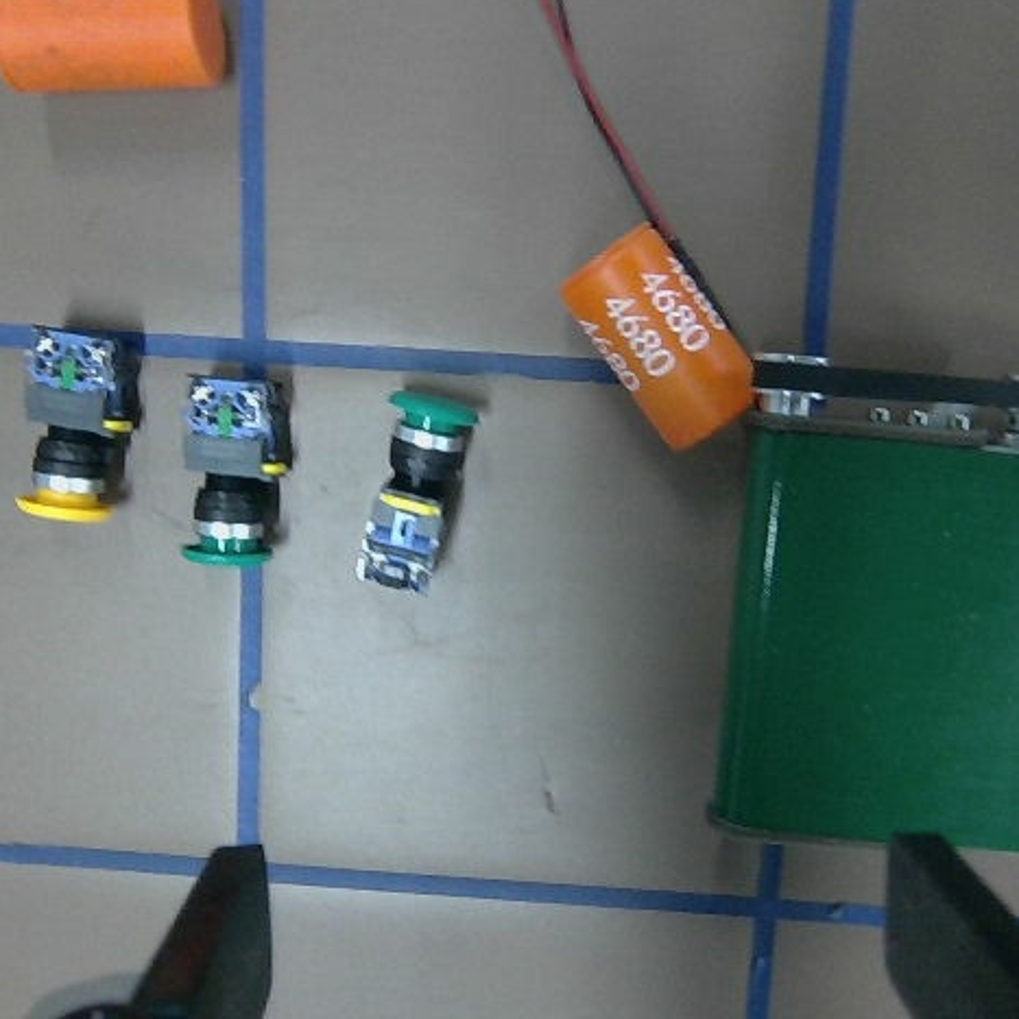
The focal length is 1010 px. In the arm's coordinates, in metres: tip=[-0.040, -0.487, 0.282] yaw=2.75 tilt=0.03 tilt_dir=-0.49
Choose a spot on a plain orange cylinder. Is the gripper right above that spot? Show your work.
Plain orange cylinder: at (64, 31)
Going straight down, the gripper lands at: (541, 557)
Gap right in the image: about -0.176 m
Gap up in the image: about 0.211 m
Image right, in the arm's axes = (cos(yaw), sin(yaw)) = (cos(2.75), sin(2.75)) = (-0.924, 0.382)
Image up, in the arm's axes = (-sin(yaw), cos(yaw)) = (-0.382, -0.924)
Move = gap right * image right + gap up * image up = -0.176 * (-0.924, 0.382) + 0.211 * (-0.382, -0.924) = (0.082, -0.262) m
New position = tip + move = (-0.040, -0.487) + (0.082, -0.262) = (0.042, -0.749) m
Distance to move = sqrt(0.082^2 + (-0.262)^2) = 0.275 m
Lined up (within 0.02 m)? 0.275 >= 0.02, so no
